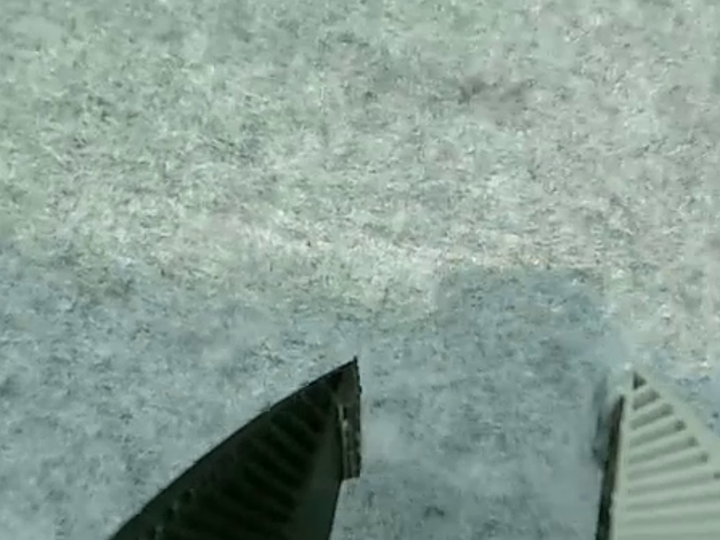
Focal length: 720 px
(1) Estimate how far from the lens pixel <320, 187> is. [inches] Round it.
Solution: 6
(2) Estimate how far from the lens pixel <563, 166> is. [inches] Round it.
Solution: 6
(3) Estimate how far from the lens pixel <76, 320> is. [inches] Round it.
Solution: 7
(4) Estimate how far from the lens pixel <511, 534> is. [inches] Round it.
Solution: 7
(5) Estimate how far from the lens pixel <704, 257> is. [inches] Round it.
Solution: 6
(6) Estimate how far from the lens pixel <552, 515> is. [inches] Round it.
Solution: 7
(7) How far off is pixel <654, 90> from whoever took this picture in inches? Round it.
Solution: 6
